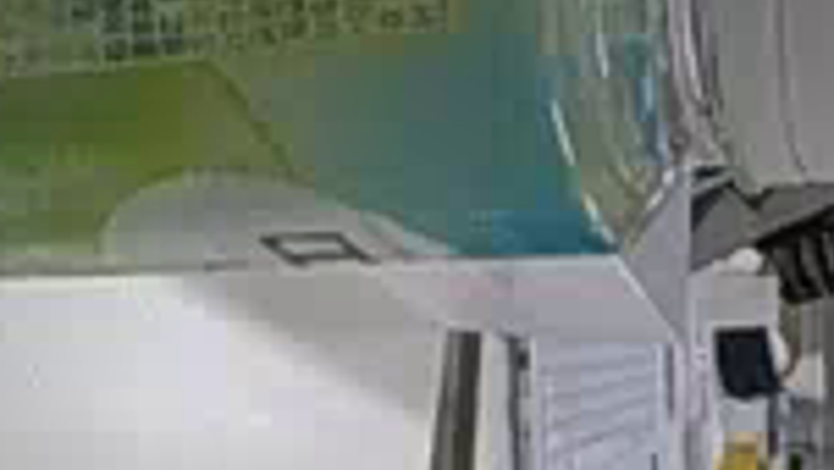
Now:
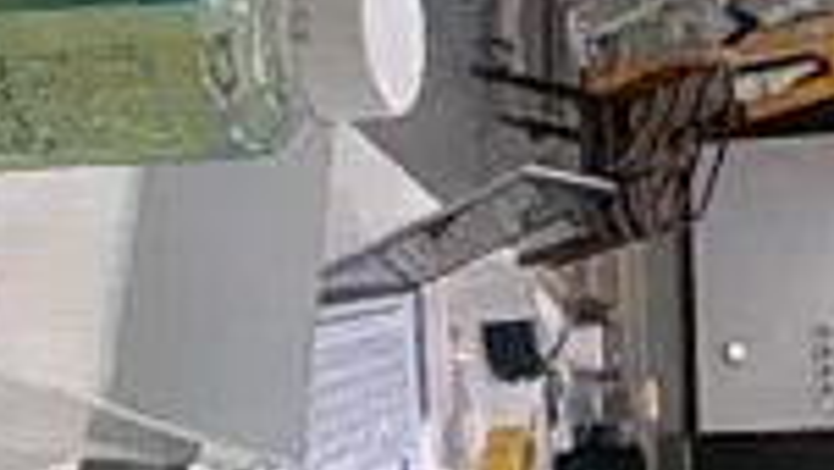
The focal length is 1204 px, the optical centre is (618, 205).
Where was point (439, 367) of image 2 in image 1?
[685, 366]
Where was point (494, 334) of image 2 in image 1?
[728, 344]
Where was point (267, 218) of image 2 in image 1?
hidden
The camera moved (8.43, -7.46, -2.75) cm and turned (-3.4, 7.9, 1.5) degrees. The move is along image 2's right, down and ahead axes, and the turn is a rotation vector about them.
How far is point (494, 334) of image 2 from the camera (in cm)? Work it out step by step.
Same point in image 1: (728, 344)
Lens distortion: small
Without the rotation = (728, 344) rotated by (3.4, -7.9, -1.5) degrees = (564, 271)
Parallax in x = 564 − 494 = 70 px
Pixels from centre = 564 − 618 = -54 px
Depth = (focal length × move right − pixels from centre × move ahead) ÷ parallax = (1204 × 8.43 − (-54) × (-2.75)) ÷ 70 = (10149.72 − 148.5) ÷ 70 = 10001.22 ÷ 70 = 142.9 cm
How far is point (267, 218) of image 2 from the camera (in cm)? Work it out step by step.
Same point in image 1: hidden, so can't triangulate
Depth by eye ≈ 49.3 cm
